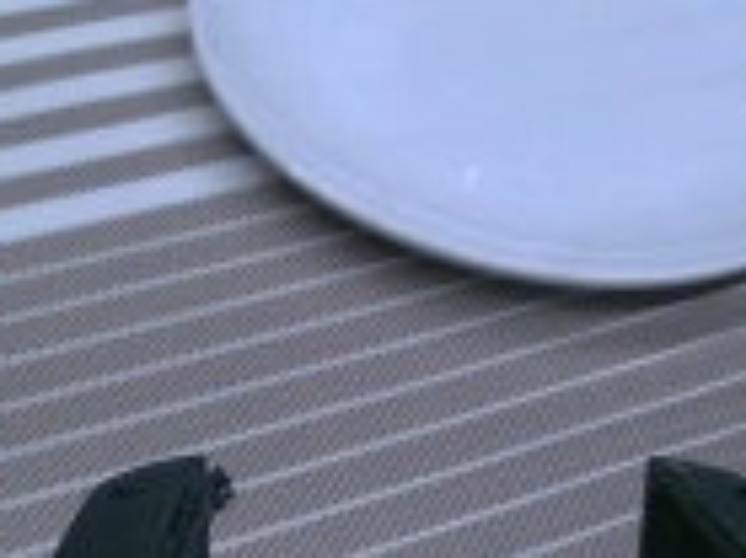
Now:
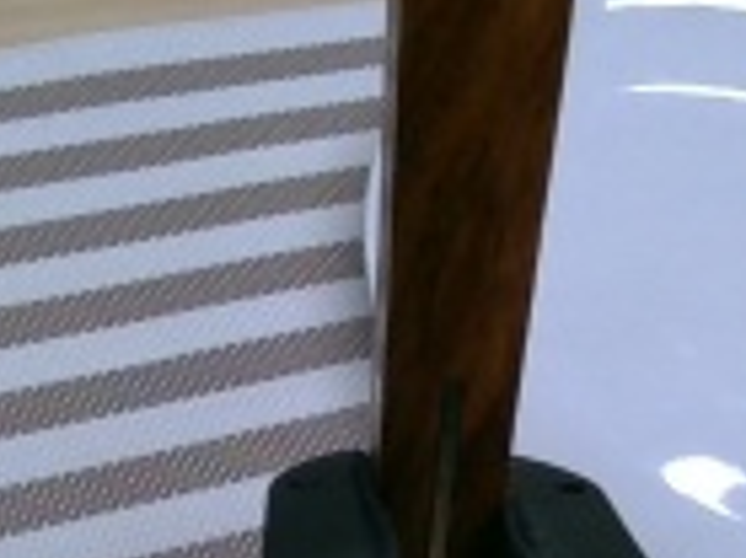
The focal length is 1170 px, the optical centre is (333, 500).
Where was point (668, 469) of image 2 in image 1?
[440, 167]
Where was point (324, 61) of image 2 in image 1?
out of view
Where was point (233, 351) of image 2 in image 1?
[92, 106]
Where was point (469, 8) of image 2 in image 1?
out of view
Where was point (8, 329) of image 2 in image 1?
out of view
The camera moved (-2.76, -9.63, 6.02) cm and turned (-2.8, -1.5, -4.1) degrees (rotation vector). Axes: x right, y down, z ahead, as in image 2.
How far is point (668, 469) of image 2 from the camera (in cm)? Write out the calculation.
Match in image 1: (440, 167)
Lens distortion: small
Corrected for the turn = (440, 167) rotated by (2.8, 1.5, 4.1) degrees = (499, 113)
Shift in y = 113 - 469 = -356 px
Pixels from centre = 113 - 500 = -387 px
Depth = (focal length · move down - pixels from centre · move ahead) / shift = (1170 · (-9.63) - (-387) · 6.02) / (-356) = (-11267.1 - (-2329.74)) / (-356) = -8937.36 / (-356) = 25.1 cm
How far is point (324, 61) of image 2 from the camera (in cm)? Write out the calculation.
Match in image 1: out of view, so can't triangulate
Depth ≈ 30.9 cm
